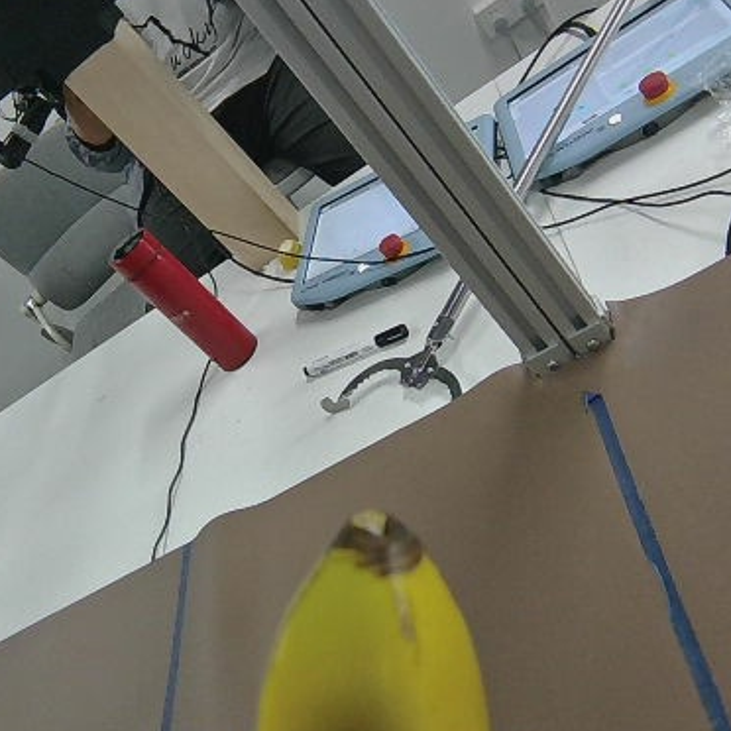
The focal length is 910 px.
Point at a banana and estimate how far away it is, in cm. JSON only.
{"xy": [372, 696], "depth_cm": 13.2}
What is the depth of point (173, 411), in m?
1.257
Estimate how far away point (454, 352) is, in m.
0.942
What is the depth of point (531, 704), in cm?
52.3
